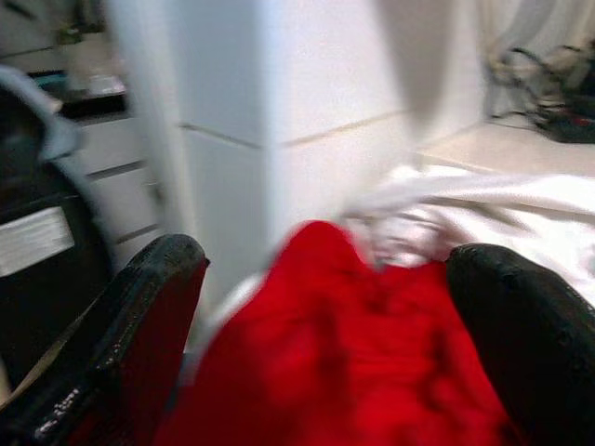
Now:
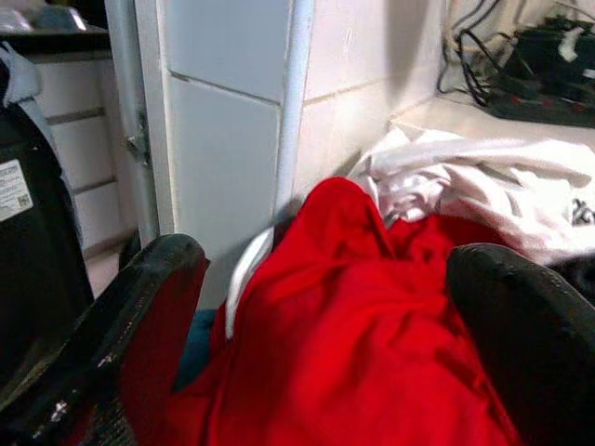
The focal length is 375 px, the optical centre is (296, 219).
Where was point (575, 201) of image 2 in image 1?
[592, 246]
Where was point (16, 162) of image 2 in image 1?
[59, 208]
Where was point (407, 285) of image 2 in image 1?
[372, 343]
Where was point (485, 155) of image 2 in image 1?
[473, 195]
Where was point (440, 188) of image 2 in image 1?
[428, 231]
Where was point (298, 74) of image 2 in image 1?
[278, 118]
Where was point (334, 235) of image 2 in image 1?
[309, 282]
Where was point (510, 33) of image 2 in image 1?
[584, 45]
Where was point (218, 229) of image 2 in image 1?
[229, 269]
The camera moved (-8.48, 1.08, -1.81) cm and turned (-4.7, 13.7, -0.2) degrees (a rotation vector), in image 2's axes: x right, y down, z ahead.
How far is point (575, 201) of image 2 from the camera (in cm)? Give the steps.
Same point in image 1: (592, 246)
Lens distortion: small
With the camera's turn undone = (592, 246) rotated by (4.7, -13.7, 0.2) degrees = (467, 214)
Parallax in x = 467 - 575 = -108 px
Pixels from centre = 467 - 296 = 171 px
Depth = (focal length * move right - pixels from centre * move ahead) / parallax = (375 * (-8.48) - 171 * (-1.81)) / (-108) = (-3180 - (-309.51)) / (-108) = -2870.49 / (-108) = 26.6 cm
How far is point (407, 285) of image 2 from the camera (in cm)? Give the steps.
Same point in image 1: (372, 343)
Lens distortion: small
With the camera's turn undone = (372, 343) rotated by (4.7, -13.7, 0.2) degrees = (280, 308)
Parallax in x = 280 - 407 = -127 px
Pixels from centre = 280 - 296 = -16 px
Depth = (focal length * move right - pixels from centre * move ahead) / parallax = (375 * (-8.48) - (-16) * (-1.81)) / (-127) = (-3180 - 28.96) / (-127) = -3208.96 / (-127) = 25.3 cm
